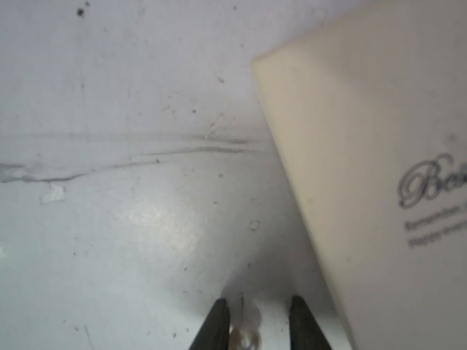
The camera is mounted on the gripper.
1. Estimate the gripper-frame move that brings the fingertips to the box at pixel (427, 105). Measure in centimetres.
Looks like 3.3cm right, 8.0cm up and 1.6cm back.
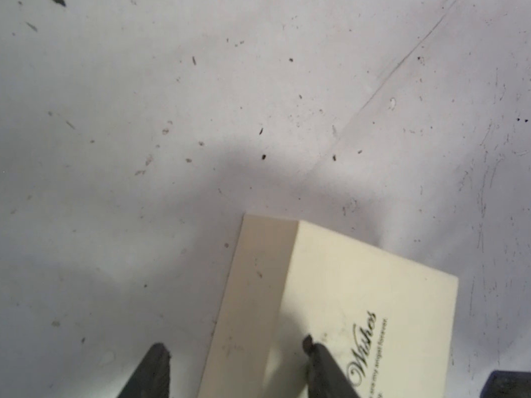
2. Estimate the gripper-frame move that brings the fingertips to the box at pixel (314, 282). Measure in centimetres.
Looks like 2.1cm right, 1.6cm up and 1.3cm forward.
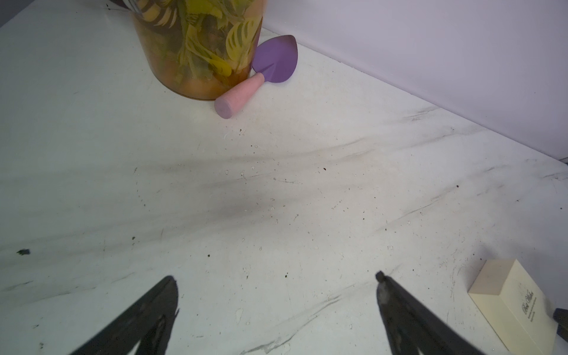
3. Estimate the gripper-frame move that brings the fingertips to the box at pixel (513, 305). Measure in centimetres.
Looks like 30.1cm right, 16.7cm down and 9.5cm forward.
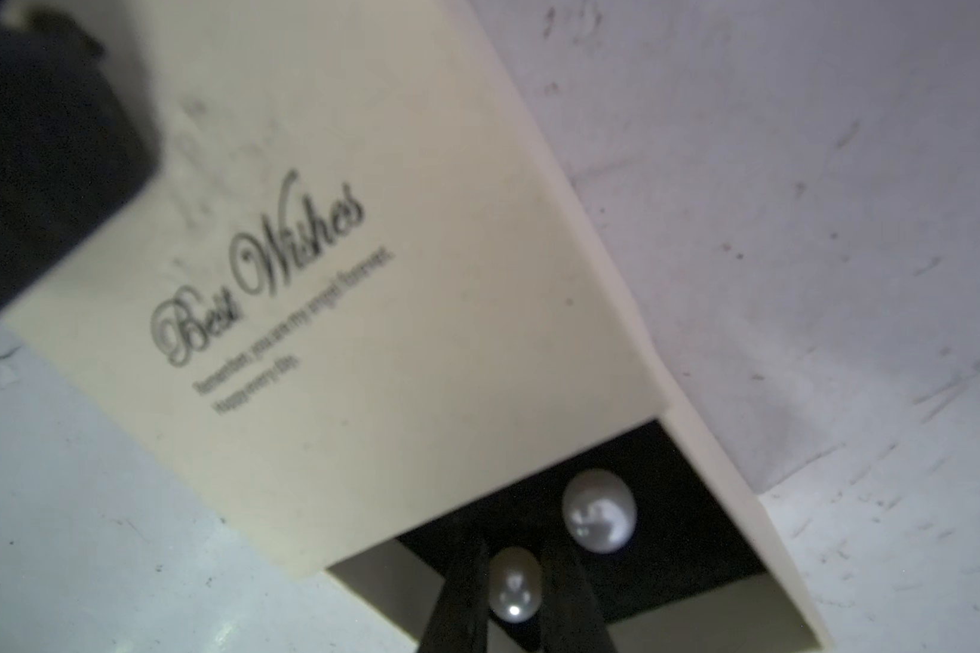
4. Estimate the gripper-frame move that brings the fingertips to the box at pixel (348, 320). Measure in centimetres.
Looks like 2.2cm left, 6.4cm up and 1.4cm back.
